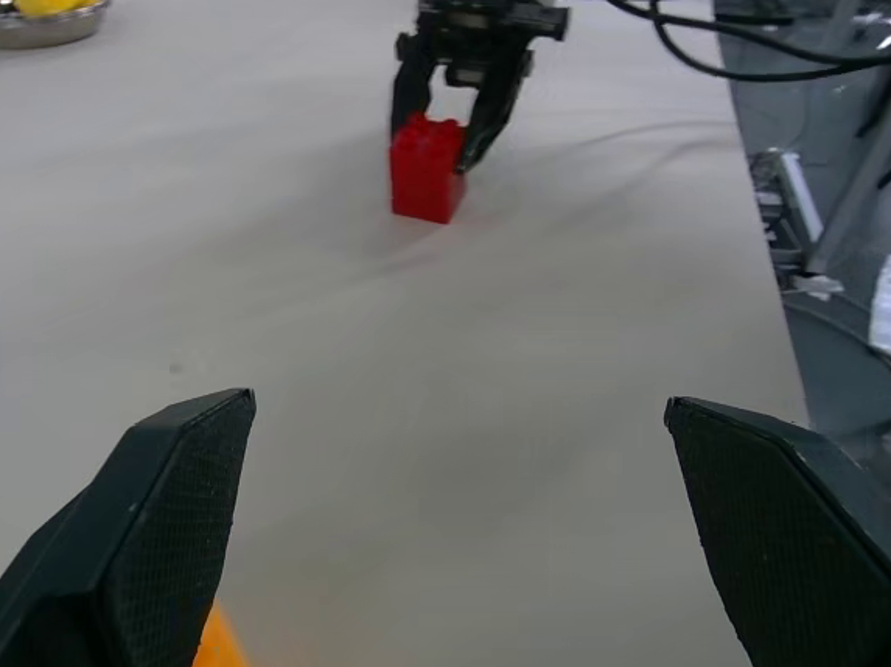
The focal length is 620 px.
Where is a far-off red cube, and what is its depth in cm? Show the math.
Pixel: (426, 164)
Endpoints: (427, 115), (427, 221)
Size in the image = 221 - 115 = 106 px
Physical size ~ 5.4 cm
Depth = focal length * physical size / size in the image = 620 * 5.4 / 106 = 31.6 cm
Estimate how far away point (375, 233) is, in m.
0.311
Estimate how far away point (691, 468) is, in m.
0.095
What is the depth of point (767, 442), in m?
0.075
